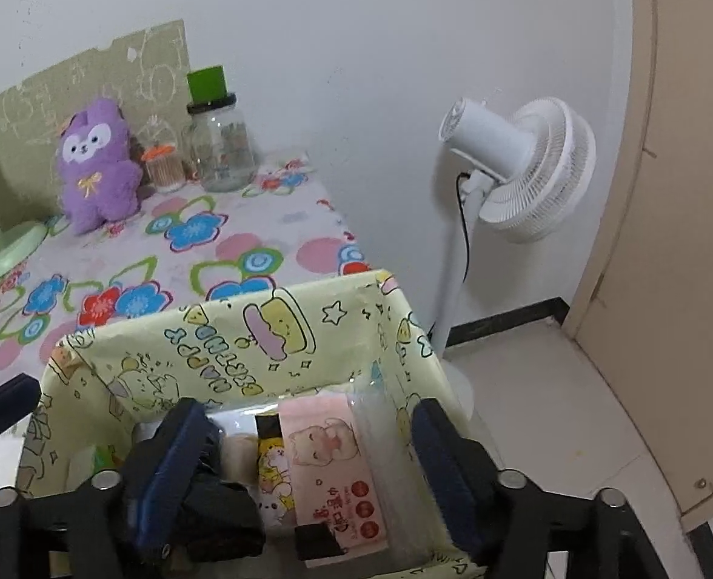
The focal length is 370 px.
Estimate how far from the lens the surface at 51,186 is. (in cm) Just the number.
50.9

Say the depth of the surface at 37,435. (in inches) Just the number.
4.6

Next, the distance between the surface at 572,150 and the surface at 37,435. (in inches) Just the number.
26.2

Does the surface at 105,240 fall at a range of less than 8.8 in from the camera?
no

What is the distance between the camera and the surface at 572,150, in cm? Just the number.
47.9

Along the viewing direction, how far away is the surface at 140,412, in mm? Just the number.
203

